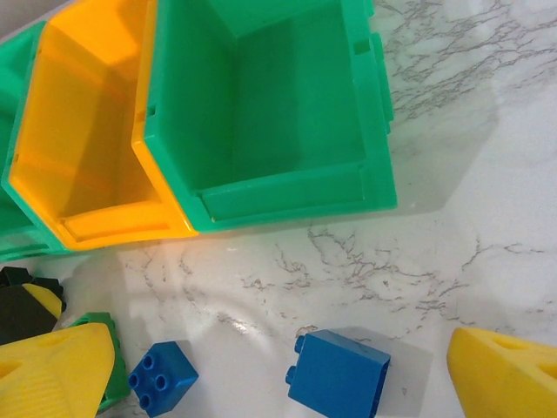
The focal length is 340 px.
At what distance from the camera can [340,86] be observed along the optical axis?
22.9cm

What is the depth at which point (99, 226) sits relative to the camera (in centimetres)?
23.9

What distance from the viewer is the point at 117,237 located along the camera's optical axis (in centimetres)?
23.9

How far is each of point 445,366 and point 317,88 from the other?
184mm

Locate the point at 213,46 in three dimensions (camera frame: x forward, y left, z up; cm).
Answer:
(24.4, 4.6, 11.8)

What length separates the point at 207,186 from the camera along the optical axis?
0.693 ft

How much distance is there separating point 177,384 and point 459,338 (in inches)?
6.95

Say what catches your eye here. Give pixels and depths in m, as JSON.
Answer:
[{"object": "blue brick", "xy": [339, 377], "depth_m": 0.157}]

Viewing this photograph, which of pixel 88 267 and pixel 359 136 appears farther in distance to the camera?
pixel 88 267

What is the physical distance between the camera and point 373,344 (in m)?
0.18

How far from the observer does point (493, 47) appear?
0.20 m

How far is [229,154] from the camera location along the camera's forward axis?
24.4cm

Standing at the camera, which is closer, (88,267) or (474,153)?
(474,153)

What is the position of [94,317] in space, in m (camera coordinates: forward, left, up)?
(0.249, 0.135, -0.077)

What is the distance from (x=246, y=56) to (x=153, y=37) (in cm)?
8.6

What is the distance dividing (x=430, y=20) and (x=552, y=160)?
0.11 meters

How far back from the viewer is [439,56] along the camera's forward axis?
0.684 ft

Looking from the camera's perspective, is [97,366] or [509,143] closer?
[97,366]
